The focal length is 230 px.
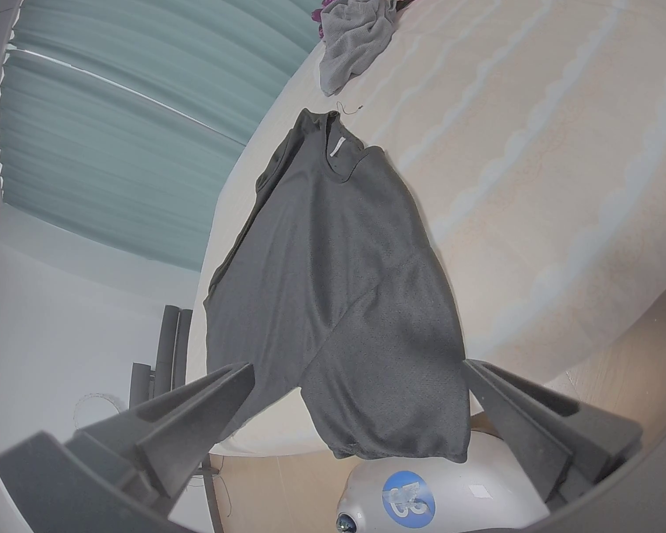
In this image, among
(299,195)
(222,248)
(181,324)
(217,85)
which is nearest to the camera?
(299,195)

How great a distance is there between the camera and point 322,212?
0.270 metres

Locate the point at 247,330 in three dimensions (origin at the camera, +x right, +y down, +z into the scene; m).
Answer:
(-0.140, 0.105, 0.356)

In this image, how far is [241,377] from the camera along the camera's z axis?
0.276 ft

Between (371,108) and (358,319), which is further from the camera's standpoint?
(371,108)

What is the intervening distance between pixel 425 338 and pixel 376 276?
2.45 inches

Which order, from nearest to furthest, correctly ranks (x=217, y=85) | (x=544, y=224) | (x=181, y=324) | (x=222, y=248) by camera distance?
(x=544, y=224)
(x=222, y=248)
(x=217, y=85)
(x=181, y=324)

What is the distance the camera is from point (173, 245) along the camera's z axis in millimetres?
2140

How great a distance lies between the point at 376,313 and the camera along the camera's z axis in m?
0.164

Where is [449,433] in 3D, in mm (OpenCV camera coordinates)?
(68, 103, 110)

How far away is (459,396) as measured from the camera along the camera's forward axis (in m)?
0.110

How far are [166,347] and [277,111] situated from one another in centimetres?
219.5

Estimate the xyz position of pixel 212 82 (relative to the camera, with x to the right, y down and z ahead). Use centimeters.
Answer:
(-81.8, -117.8, 112.6)

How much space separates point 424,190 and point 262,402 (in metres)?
0.308

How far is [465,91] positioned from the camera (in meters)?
0.151

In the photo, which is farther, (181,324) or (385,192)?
(181,324)

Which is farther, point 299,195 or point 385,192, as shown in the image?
point 299,195

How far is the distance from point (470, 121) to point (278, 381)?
12.84 inches

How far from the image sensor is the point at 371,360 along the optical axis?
156 millimetres

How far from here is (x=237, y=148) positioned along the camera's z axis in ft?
5.094

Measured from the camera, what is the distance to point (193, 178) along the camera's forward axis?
166.1 centimetres

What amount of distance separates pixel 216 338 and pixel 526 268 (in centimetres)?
58.0

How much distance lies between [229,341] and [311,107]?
0.540 meters
